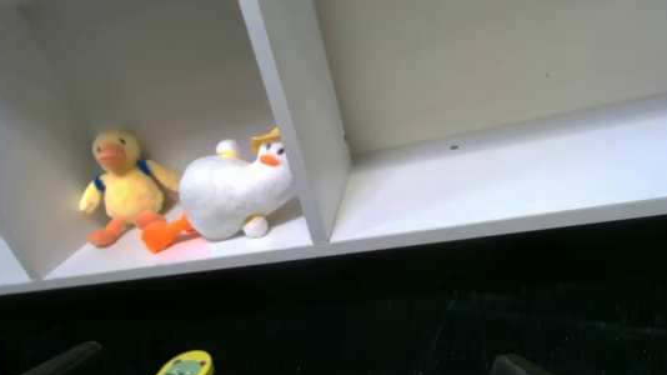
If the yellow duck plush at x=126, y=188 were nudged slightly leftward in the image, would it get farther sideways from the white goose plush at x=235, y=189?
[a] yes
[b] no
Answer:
[a] yes
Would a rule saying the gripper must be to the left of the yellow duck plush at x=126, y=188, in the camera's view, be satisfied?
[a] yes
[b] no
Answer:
[b] no
